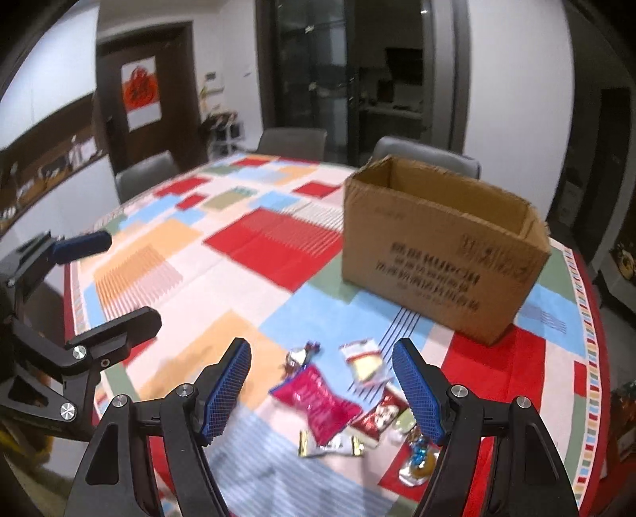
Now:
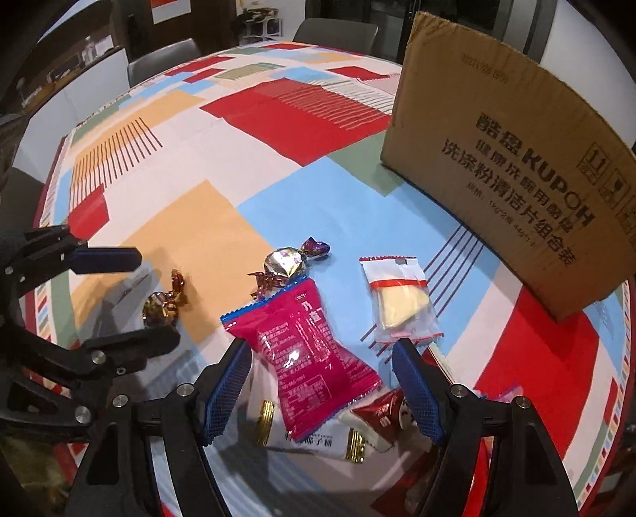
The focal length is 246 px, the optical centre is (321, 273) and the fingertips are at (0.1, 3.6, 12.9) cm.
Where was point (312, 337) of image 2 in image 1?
[321, 391]
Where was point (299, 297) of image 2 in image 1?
[309, 374]
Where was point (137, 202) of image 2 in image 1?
[180, 325]
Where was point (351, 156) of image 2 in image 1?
[323, 279]
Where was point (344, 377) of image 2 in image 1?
[341, 409]
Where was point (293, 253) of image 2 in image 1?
[301, 350]
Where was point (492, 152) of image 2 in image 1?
[405, 262]
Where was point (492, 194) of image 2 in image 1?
[412, 286]
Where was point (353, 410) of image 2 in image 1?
[352, 425]
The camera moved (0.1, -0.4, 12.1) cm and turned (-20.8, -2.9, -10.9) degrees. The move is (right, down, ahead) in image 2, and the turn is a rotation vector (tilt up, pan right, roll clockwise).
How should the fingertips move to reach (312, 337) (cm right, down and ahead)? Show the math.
Match in image 1: (321, 391)
Lens distortion: too large to triangulate
Depth ≈ 11.5 cm
Right of the camera = (x - centre x) · depth / focal length = (312 - 321) · 11.5 / 246 = -0.4 cm
Down from the camera = (y - centre y) · depth / focal length = (337 - 273) · 11.5 / 246 = 3.0 cm
Offset = (right, down, depth) - fingertips = (-0.4, 3.0, 11.5) - (0.1, 3.6, 12.9) = (-0.5, -0.6, -1.4) cm
Between the fingers? yes
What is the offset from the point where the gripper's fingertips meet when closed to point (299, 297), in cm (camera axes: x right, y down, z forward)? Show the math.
Match in image 1: (309, 374)
Lens distortion: too large to triangulate
Depth ≈ 13.1 cm
Right of the camera = (x - centre x) · depth / focal length = (299 - 321) · 13.1 / 246 = -1.2 cm
Down from the camera = (y - centre y) · depth / focal length = (297 - 273) · 13.1 / 246 = 1.3 cm
Offset = (right, down, depth) - fingertips = (-1.2, 1.3, 13.1) - (0.1, 3.6, 12.9) = (-1.3, -2.3, 0.2) cm
Between the fingers? no
